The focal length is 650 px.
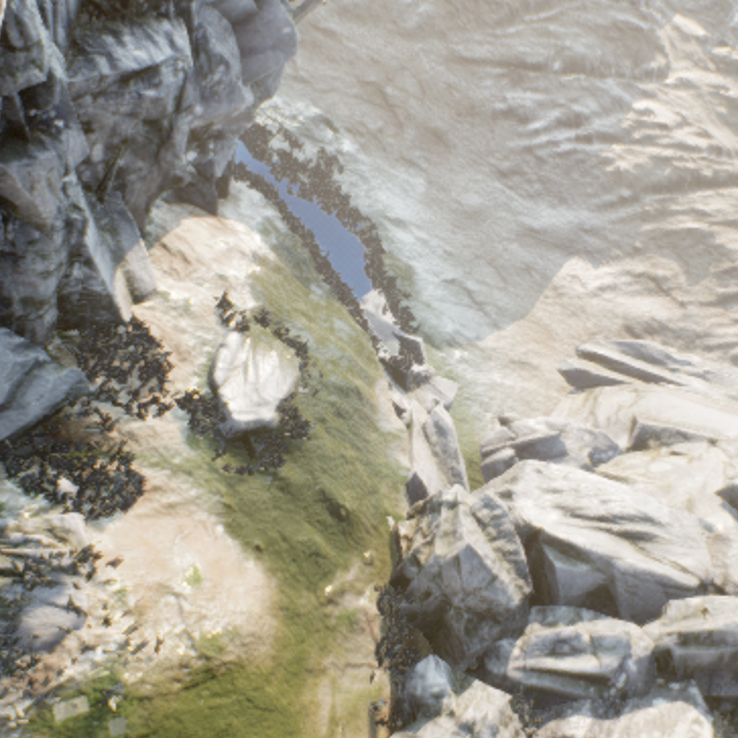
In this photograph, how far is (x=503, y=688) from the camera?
14.4 meters

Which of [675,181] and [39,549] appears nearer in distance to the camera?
[39,549]

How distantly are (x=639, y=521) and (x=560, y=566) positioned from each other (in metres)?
3.41

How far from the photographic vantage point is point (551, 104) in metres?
40.3

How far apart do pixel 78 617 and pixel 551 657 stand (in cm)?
993

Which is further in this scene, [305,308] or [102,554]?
[305,308]

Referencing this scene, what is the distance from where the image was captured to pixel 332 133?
3121 centimetres

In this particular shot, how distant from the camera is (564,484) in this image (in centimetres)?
1872

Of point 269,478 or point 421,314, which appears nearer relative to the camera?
point 269,478

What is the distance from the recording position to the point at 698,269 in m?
37.2

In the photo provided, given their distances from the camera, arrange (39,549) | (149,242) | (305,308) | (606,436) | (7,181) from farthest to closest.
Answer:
(606,436)
(305,308)
(149,242)
(39,549)
(7,181)

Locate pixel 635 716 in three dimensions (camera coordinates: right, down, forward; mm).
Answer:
(5694, 7386, 13245)

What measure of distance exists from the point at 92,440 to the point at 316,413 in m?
6.03

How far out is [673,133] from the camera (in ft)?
147

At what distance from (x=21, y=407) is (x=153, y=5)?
8025mm

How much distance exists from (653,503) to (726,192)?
109 feet

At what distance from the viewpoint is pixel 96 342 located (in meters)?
12.9

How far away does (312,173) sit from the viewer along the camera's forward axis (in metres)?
28.2

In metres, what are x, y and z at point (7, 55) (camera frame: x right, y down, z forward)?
(-3.91, -3.45, 7.71)

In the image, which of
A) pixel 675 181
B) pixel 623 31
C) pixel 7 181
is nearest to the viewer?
pixel 7 181

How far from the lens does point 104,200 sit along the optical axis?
44.7ft

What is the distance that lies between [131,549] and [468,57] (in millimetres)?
37769

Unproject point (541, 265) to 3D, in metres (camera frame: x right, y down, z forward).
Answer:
(9.30, -5.51, 33.59)
